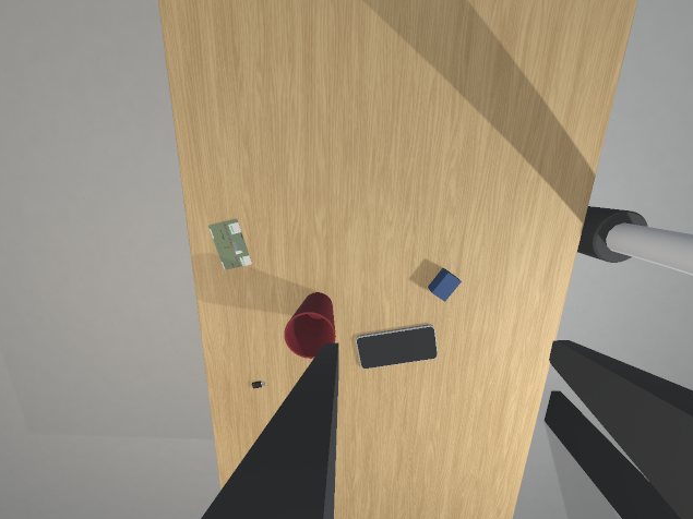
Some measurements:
Is the block located at <444, 285> less than 0.94 metres out from the lens? Reply YES or NO.
YES
Distance between the point at <612, 274> and the block located at <444, 285> please
(Unit: meters) Just the number.
1.393
The card located at <230, 244> farther than the point at <386, 38> by? (Unit: meters) Just the number.
0.088
Can you tell me whether the point at <105, 60> or the phone located at <397, 346> is closer to the camera?
phone located at <397, 346>
Between the plug located at <258, 384> and the point at <612, 274>, how much farther out is the latter? (Unit: meters) Just the number.
0.777
